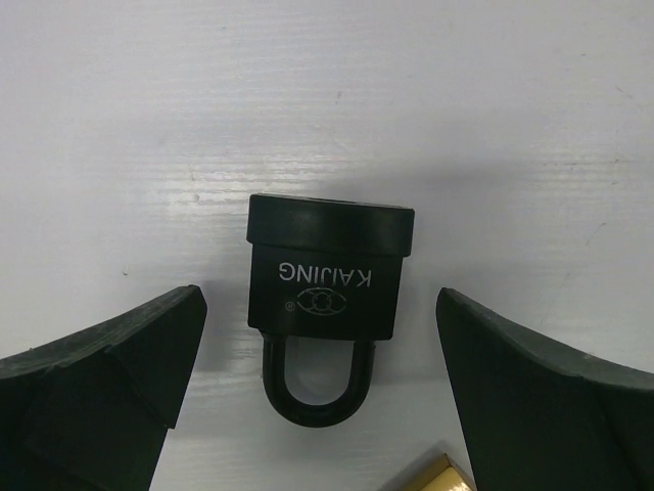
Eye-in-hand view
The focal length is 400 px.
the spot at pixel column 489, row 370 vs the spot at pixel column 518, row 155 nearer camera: the spot at pixel column 489, row 370
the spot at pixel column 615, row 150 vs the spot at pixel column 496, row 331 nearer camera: the spot at pixel column 496, row 331
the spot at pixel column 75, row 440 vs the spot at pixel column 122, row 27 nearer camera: the spot at pixel column 75, row 440
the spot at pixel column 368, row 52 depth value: 153 mm
